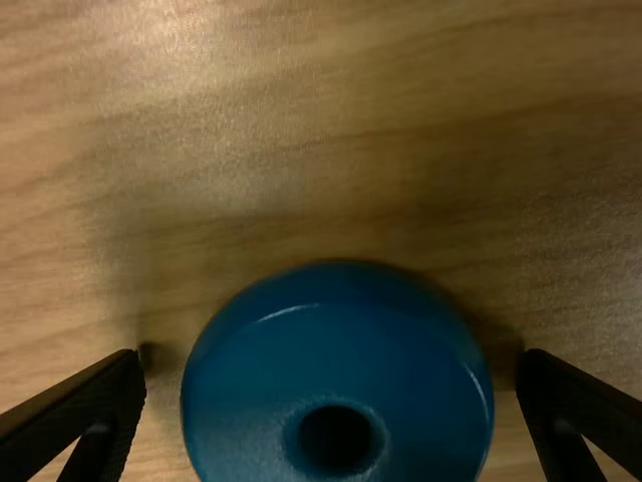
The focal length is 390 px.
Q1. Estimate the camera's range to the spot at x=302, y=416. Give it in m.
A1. 0.078 metres

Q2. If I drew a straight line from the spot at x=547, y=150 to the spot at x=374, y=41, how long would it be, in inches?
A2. 1.6 inches

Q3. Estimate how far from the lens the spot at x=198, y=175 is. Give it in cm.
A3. 8.2 centimetres

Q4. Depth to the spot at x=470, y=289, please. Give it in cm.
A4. 8.9 centimetres

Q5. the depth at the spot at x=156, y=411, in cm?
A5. 10.1 centimetres

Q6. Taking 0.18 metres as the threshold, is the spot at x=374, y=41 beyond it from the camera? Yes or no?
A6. no

